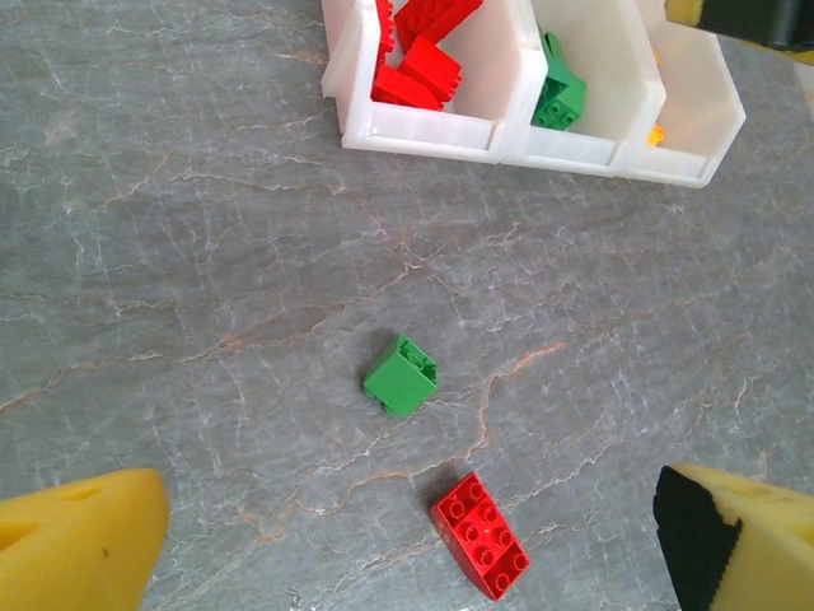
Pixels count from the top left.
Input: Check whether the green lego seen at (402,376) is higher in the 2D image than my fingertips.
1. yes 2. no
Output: 1.
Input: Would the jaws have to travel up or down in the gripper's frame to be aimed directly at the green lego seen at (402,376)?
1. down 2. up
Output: 1.
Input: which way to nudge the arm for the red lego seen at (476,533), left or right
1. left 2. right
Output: 2.
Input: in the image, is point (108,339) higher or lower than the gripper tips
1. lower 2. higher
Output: 2.
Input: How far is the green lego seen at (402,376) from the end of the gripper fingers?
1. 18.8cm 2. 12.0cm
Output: 1.
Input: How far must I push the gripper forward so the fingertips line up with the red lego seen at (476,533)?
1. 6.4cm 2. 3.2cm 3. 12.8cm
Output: 3.
